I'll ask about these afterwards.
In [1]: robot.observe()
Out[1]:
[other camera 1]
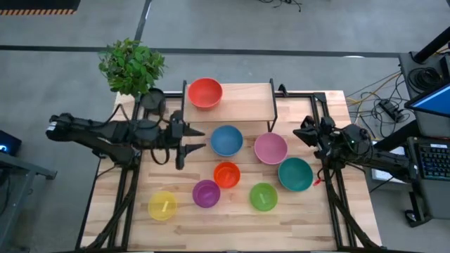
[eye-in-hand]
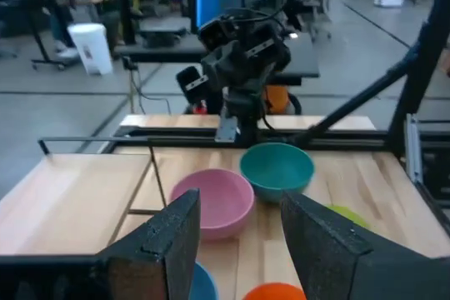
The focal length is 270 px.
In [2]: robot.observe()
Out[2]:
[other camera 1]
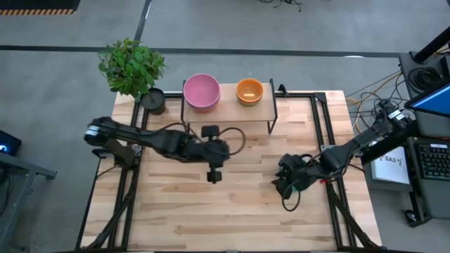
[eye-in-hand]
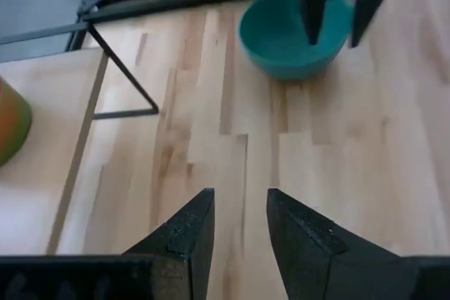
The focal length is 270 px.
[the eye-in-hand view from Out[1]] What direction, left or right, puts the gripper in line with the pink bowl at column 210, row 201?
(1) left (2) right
1
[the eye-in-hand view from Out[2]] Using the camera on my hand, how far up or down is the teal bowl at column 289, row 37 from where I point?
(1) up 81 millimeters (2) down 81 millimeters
1
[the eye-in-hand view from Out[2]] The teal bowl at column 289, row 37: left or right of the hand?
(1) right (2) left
1
